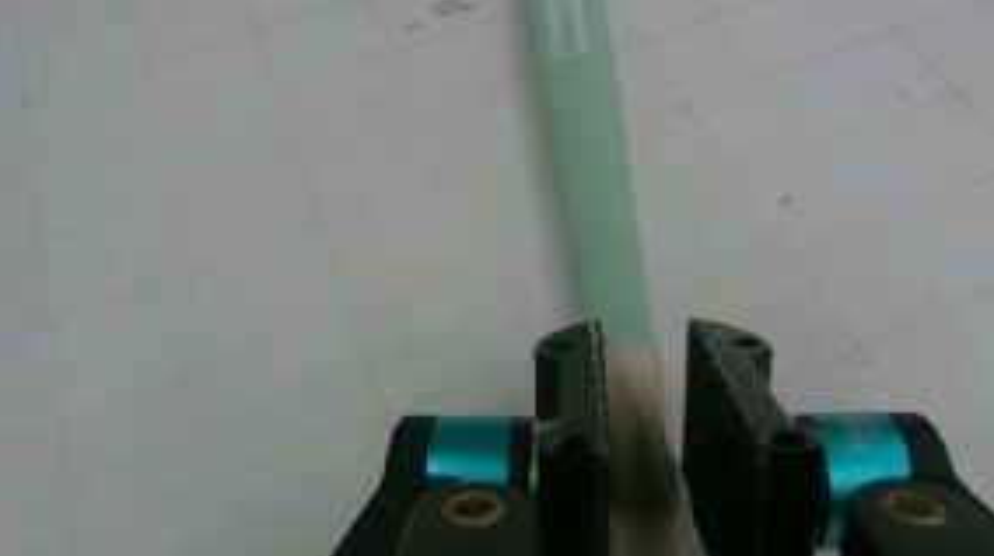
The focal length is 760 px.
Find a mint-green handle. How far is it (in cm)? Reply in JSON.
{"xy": [575, 71], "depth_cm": 14.7}
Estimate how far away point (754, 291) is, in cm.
12.3
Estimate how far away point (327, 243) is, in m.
0.132
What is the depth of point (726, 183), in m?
0.134
